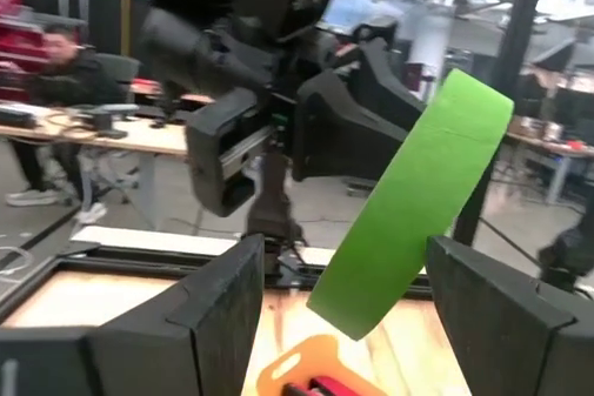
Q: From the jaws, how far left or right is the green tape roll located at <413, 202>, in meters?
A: 0.019 m right
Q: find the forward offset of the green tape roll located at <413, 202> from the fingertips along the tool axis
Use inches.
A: 0.3 in
